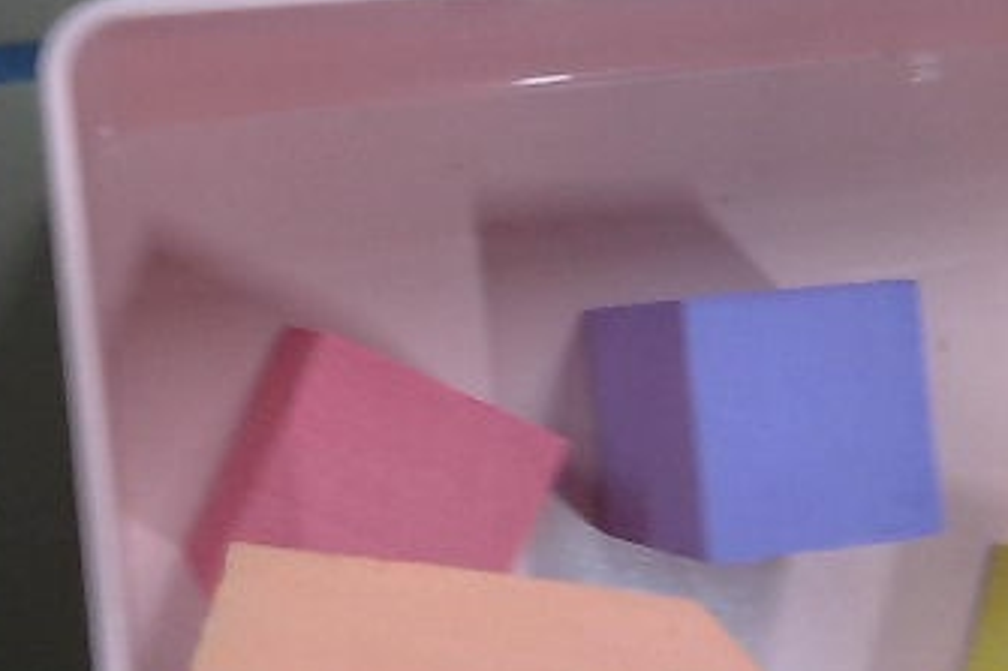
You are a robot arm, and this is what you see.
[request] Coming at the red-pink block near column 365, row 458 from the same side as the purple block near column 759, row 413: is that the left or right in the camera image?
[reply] right
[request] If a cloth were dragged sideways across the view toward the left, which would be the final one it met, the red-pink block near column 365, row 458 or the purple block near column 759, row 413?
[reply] the red-pink block
